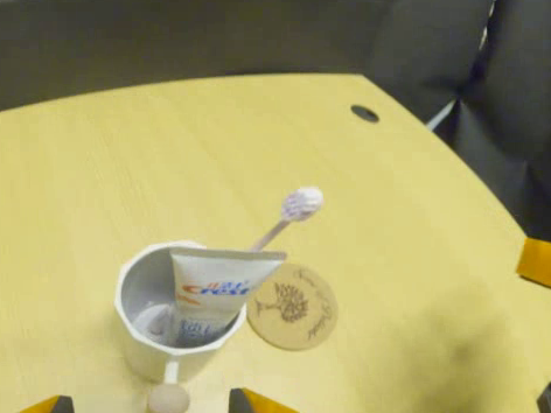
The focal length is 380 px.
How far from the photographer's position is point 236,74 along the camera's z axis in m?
0.72

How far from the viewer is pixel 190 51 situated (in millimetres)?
630

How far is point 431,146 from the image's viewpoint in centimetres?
76.1

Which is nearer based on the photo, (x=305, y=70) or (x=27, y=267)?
(x=27, y=267)

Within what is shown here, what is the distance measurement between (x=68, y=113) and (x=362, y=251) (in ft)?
1.64

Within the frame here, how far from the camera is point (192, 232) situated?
16.23 inches

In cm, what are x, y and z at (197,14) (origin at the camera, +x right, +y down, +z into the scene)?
(-10.5, -39.0, 57.7)

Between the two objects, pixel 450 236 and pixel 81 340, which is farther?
pixel 450 236

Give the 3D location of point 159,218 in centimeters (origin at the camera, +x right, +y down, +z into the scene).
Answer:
(-13.3, 1.5, 41.3)

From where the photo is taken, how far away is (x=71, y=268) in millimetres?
331

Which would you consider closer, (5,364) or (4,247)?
(5,364)

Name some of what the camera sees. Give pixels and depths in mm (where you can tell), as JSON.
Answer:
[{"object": "white cup", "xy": [162, 329]}, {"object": "round cork coaster", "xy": [293, 307], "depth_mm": 382}]

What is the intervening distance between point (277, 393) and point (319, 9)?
77.1 centimetres

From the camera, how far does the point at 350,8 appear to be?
726 millimetres

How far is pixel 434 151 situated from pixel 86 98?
2.274ft

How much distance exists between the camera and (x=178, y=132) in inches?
21.46

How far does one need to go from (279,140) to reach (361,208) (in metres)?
0.18

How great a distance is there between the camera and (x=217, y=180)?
487 millimetres
